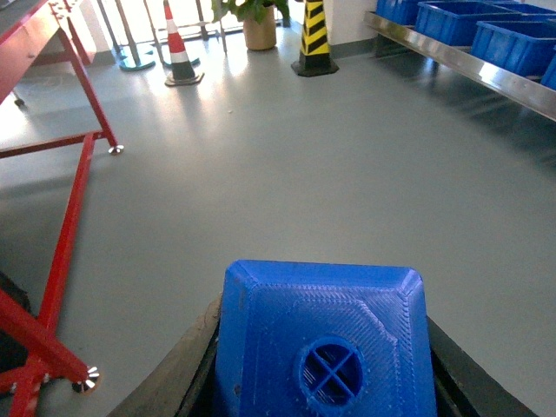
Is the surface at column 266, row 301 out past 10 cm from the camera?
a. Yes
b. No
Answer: b
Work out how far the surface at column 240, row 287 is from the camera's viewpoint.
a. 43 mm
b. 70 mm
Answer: b
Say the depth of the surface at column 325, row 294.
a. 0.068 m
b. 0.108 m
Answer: a
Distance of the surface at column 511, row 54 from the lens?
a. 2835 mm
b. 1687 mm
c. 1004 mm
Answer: b
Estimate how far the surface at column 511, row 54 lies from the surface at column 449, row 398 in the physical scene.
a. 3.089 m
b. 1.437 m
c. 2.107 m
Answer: c
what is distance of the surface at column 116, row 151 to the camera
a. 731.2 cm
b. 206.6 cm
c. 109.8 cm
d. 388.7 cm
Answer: b
